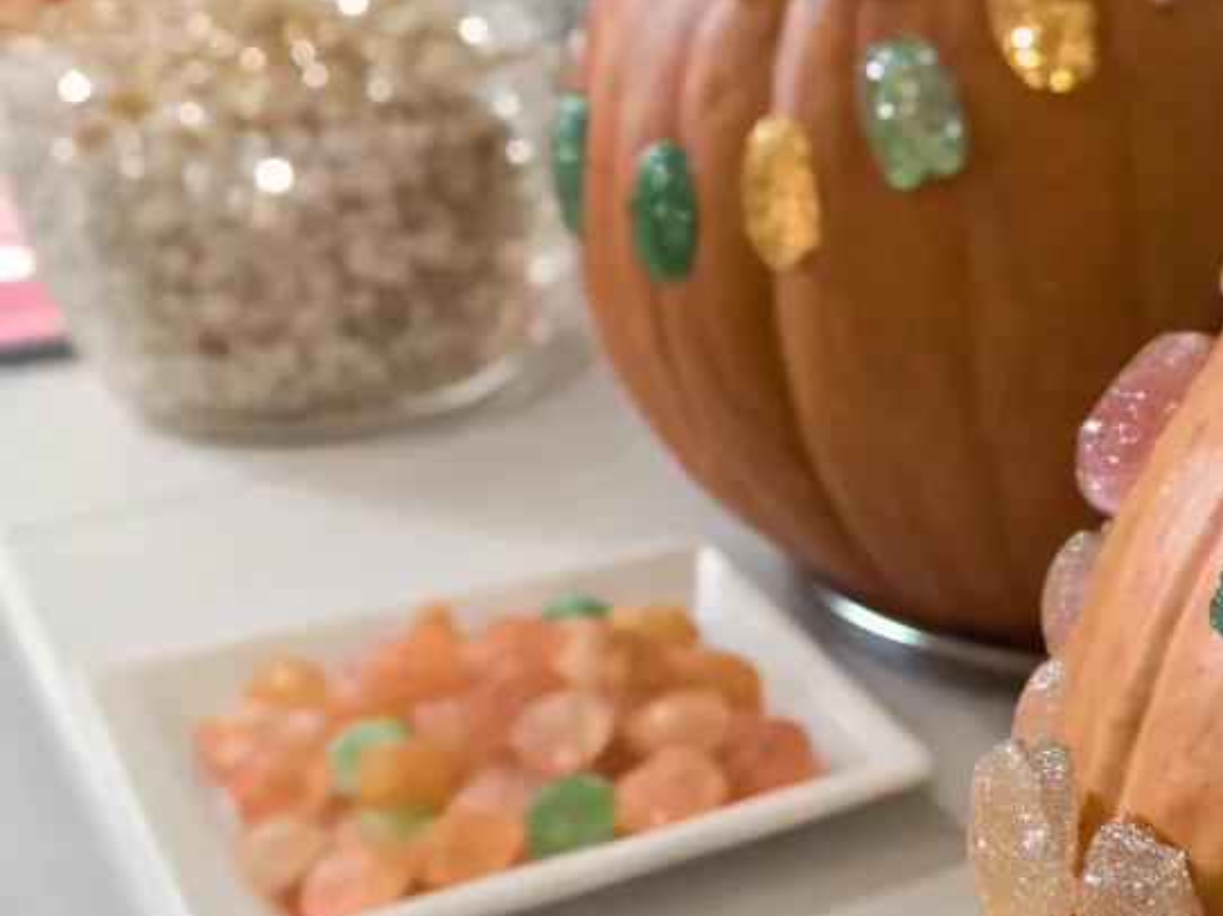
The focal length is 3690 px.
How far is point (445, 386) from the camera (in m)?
1.211
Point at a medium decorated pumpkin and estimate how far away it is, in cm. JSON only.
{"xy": [1023, 43], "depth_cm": 92.4}
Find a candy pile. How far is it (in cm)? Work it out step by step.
Location: (486, 750)
Edges: (231, 799), (804, 729)
Apparent span = √((804 - 231)² + (799 - 729)²) = 577 px
Actual span ≈ 14.8 cm
Depth = focal length · actual span / apparent span = 3690 · 14.8 / 577 = 94.6 cm
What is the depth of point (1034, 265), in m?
0.941
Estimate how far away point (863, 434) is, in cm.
96.7
